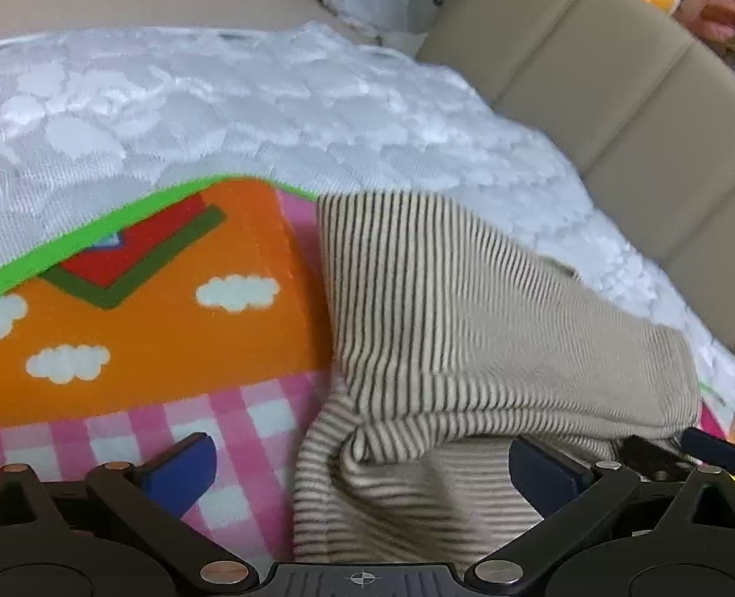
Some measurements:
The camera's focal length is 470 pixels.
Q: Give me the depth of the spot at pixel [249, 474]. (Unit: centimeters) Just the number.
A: 14.9
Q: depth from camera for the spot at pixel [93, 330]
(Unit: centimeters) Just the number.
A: 14.9
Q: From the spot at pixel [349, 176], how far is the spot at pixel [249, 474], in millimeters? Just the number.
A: 225
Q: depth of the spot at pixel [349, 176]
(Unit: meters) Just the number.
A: 0.318
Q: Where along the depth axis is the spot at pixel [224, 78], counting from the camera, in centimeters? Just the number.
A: 33.1
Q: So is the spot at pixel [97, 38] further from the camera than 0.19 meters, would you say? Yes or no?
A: Yes.
